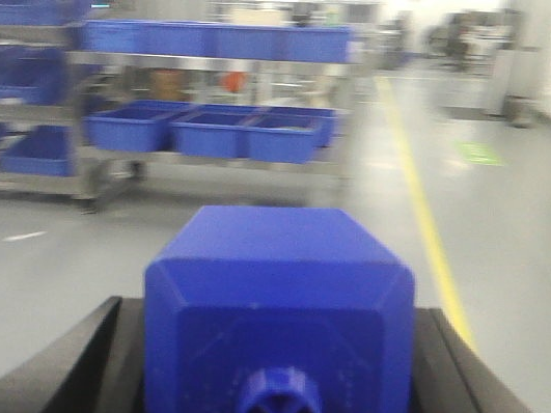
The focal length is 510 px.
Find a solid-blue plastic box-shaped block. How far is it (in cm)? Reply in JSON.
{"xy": [279, 310], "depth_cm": 7.7}
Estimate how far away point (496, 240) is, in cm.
255.8
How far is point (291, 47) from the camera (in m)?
2.310
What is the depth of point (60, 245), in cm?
236.6
